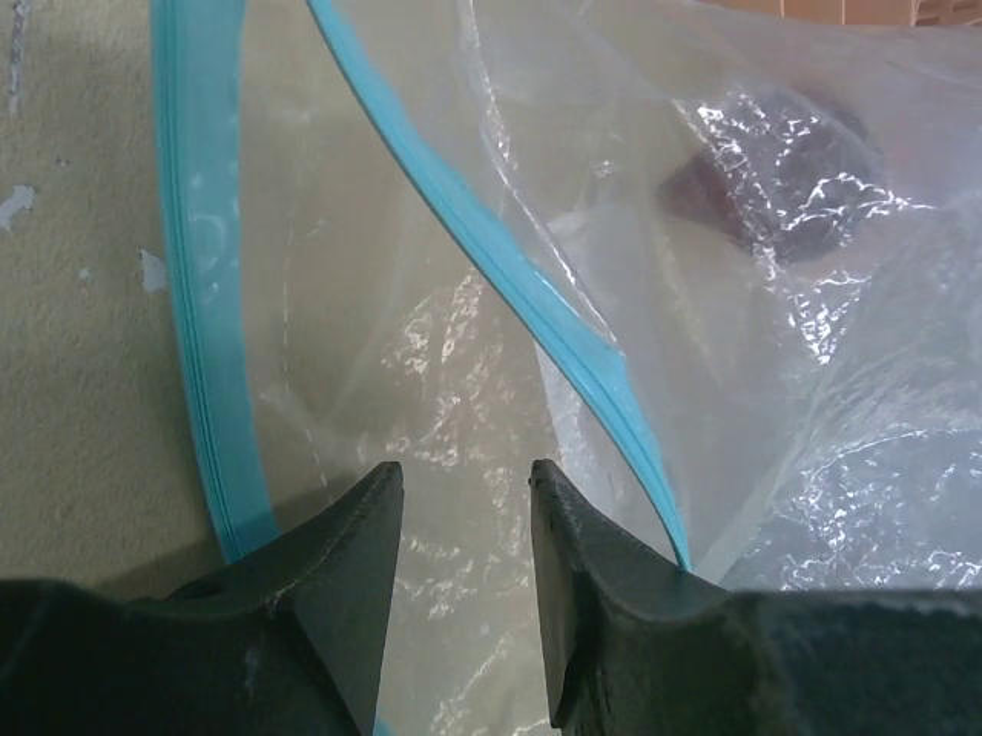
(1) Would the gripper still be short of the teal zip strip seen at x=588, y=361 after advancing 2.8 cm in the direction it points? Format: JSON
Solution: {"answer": true}
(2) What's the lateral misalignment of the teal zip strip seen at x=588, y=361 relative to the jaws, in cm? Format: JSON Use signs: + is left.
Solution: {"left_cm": -3.8}
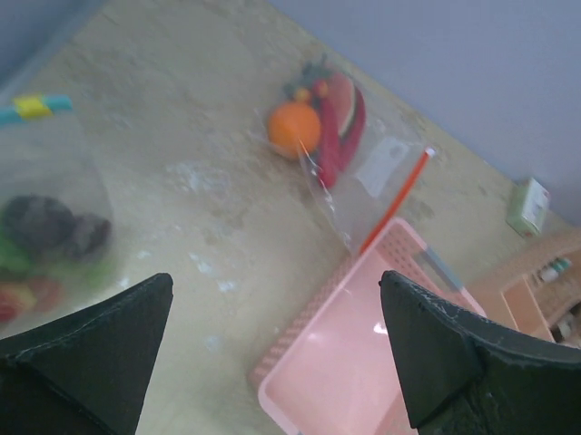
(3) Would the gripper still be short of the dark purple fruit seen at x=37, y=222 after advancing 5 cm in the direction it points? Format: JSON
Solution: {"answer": true}
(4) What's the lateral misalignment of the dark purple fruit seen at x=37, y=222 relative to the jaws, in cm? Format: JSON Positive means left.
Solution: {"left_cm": 20.6}
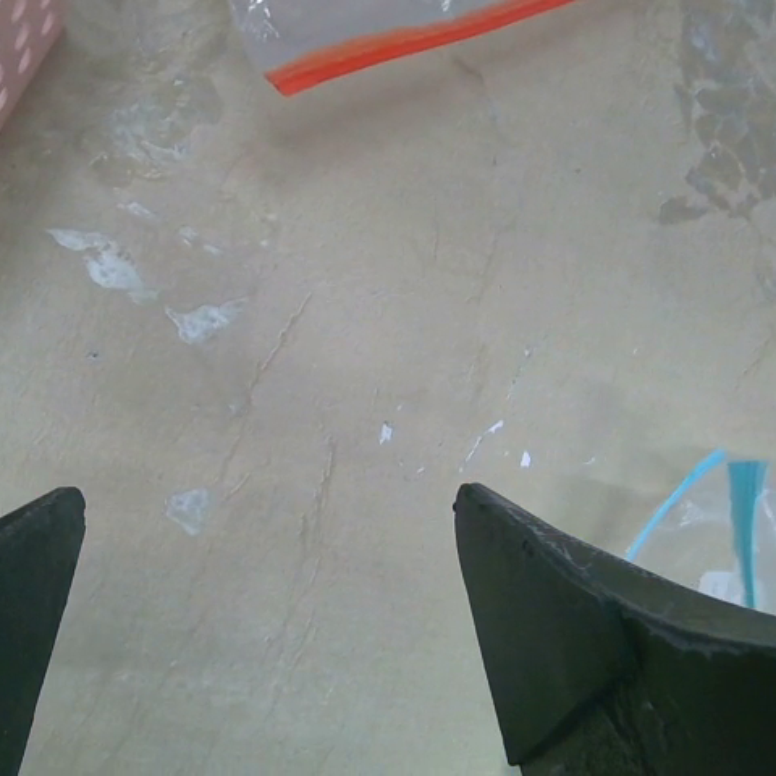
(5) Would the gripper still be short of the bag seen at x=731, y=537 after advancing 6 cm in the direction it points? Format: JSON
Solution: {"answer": true}
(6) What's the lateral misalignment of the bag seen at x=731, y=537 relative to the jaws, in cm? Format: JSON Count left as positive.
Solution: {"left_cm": -23.4}
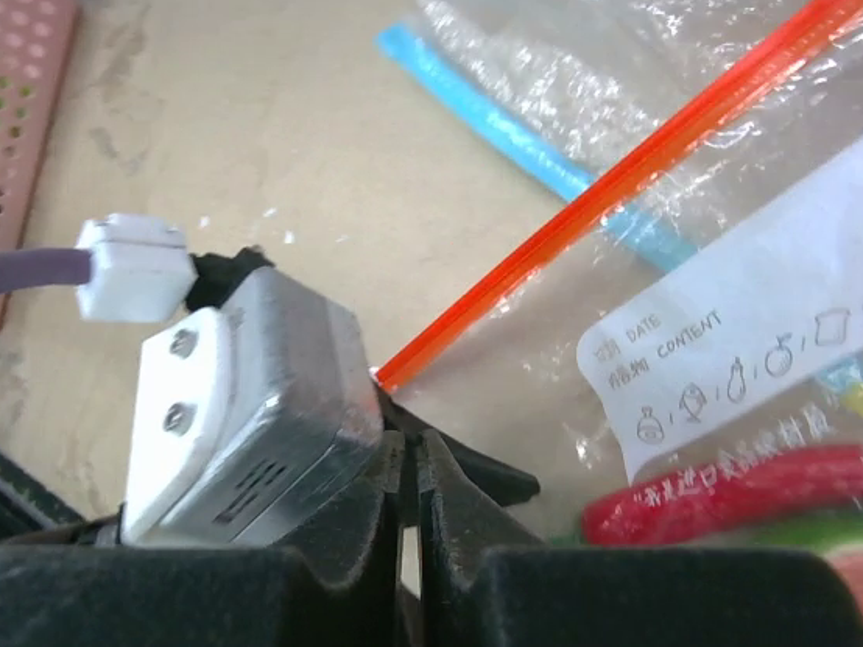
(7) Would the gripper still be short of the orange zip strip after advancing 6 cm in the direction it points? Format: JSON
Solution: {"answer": true}
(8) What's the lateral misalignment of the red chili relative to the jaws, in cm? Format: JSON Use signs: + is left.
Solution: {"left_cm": -9.7}
